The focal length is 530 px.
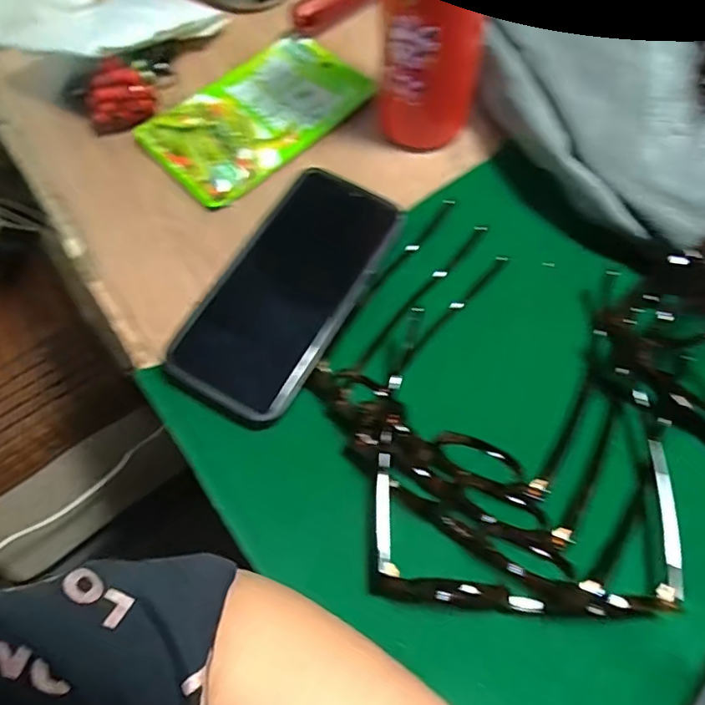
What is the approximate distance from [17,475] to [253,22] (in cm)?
69.4

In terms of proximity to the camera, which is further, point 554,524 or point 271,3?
point 271,3

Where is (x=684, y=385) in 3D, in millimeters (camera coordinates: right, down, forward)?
(184, 18, 295)

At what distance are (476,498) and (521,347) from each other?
116mm

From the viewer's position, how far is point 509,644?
25.6cm

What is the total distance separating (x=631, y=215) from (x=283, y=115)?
25.1 centimetres

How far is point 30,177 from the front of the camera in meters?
0.40

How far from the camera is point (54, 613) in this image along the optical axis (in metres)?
0.16

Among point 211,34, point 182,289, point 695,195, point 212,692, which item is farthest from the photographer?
point 211,34

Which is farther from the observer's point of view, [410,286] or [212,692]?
[410,286]

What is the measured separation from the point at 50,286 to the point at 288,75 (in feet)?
1.91

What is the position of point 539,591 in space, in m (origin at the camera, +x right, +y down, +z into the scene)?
(0.088, 0.113, 0.251)

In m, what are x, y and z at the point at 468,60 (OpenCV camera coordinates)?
(0.074, -0.188, 0.343)

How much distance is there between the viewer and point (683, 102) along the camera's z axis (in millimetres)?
298

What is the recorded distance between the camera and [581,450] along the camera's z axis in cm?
28.7

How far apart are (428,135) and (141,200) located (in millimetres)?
209

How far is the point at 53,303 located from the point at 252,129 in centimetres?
58.0

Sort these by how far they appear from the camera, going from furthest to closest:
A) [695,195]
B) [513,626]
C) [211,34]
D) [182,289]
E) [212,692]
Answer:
1. [211,34]
2. [182,289]
3. [695,195]
4. [513,626]
5. [212,692]

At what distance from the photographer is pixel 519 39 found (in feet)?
1.12

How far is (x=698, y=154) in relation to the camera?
29.6 cm

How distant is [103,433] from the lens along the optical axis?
82.6 cm

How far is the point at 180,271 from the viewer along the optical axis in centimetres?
35.7
